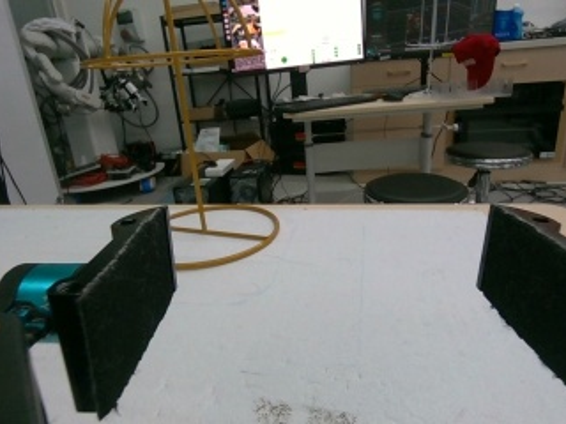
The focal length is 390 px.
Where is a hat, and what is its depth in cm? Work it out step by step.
Pixel: (478, 48)
Edges: (470, 36), (489, 76)
Span in the image = √((489 − 470)² + (76 − 36)²) = 44 px
Physical span ≈ 16.3 cm
Distance = focal length × physical span ÷ span in the image = 390 × 16.3 ÷ 44 = 144.5 cm
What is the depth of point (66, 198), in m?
2.55
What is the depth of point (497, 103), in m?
2.41
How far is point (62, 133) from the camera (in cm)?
268.7
